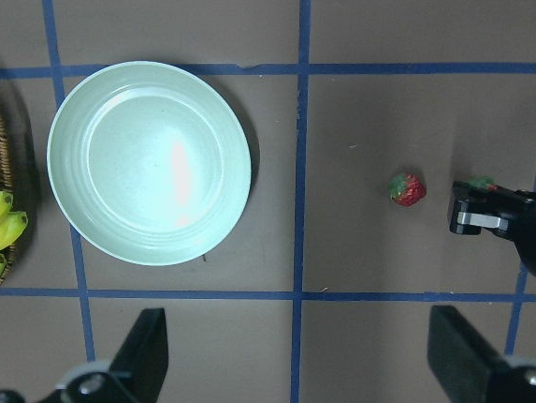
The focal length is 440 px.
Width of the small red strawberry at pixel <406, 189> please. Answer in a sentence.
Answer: Width-wise, the small red strawberry at pixel <406, 189> comes in at 0.030m.
